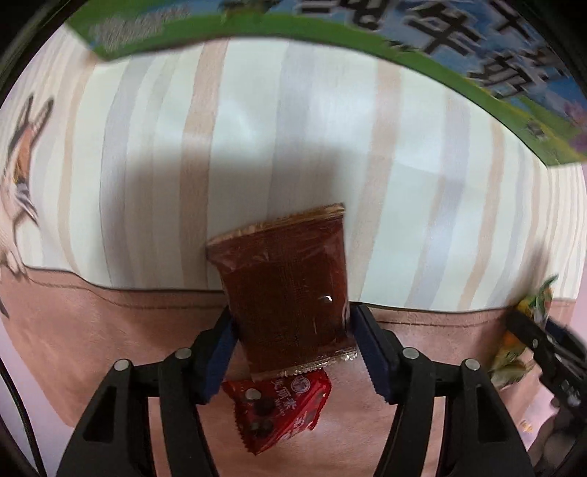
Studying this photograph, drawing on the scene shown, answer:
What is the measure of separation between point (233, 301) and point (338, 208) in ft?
0.207

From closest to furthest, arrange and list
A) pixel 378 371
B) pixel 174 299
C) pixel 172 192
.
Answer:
pixel 378 371, pixel 172 192, pixel 174 299

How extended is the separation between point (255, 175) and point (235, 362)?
107 mm

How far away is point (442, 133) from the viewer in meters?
0.088

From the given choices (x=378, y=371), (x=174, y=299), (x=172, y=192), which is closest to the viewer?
(x=378, y=371)

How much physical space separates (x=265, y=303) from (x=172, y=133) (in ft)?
0.302

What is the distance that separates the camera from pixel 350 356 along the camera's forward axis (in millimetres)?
110

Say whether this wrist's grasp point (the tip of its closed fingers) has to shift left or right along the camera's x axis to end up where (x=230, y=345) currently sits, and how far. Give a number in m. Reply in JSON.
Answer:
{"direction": "left", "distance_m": 0.030}

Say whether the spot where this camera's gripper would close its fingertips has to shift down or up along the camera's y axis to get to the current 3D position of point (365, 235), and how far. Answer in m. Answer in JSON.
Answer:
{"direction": "up", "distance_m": 0.041}

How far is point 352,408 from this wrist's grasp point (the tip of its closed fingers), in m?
0.099

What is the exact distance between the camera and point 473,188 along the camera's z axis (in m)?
0.098

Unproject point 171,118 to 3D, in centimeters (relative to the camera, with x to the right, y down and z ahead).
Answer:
(-5.9, -6.2, 8.2)

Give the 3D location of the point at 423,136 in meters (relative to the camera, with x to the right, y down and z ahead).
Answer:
(0.064, -0.056, 0.090)

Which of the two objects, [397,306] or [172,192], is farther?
[397,306]

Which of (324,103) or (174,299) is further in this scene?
(174,299)

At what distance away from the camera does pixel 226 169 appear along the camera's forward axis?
93 mm

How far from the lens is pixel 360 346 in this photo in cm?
9.6

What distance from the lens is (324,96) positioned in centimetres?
8.3

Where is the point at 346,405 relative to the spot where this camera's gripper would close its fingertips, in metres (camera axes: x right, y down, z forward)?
(0.039, 0.083, 0.006)

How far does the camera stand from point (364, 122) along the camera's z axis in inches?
3.45

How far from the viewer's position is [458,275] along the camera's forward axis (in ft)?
0.372

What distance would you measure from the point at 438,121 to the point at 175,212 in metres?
0.142

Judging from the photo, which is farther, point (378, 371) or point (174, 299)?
point (174, 299)

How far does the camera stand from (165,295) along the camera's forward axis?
4.60 inches

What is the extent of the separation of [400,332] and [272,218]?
103 millimetres

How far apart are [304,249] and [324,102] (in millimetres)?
67

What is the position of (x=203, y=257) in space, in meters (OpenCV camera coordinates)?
(-0.047, 0.004, 0.108)
